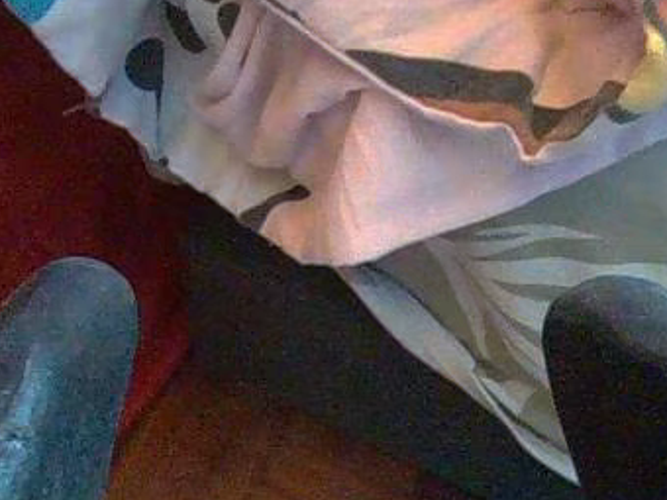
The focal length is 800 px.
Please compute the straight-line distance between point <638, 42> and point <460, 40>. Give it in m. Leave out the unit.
0.042
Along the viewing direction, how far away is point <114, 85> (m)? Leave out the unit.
0.262
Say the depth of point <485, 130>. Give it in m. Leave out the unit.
0.188
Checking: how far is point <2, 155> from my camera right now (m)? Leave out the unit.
0.382
